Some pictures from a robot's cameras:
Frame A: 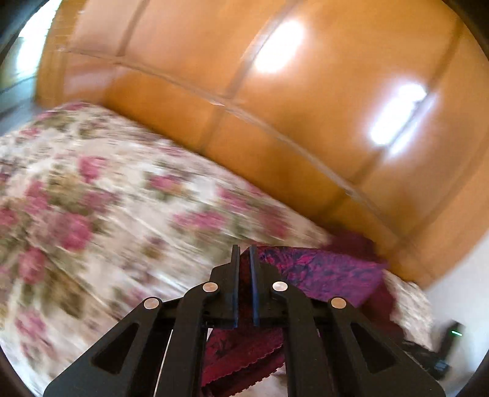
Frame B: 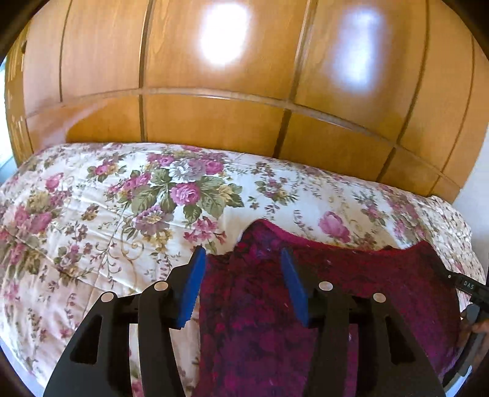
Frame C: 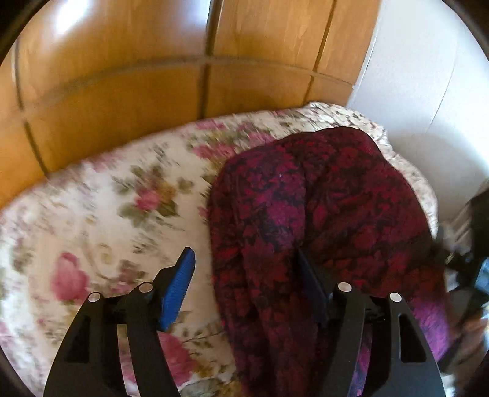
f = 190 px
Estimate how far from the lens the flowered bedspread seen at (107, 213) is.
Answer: That's 18.8 cm.
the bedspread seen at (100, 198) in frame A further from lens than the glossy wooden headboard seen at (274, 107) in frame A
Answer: No.
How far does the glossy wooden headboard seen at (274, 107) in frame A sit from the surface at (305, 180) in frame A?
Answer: 21.2 cm
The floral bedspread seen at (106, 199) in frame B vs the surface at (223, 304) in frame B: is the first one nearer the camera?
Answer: No.
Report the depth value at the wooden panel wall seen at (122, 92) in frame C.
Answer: About 25.0 cm from the camera.
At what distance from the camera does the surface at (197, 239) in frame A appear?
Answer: Somewhere near 27.6 cm.
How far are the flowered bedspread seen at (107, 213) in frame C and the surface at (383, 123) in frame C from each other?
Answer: Roughly 106.3 cm in a straight line.
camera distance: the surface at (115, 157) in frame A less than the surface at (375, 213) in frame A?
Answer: Yes.
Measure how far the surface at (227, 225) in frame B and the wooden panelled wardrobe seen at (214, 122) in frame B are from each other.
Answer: Somewhere around 31.0 cm.
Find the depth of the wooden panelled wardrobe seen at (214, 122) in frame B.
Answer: 46.0 cm.
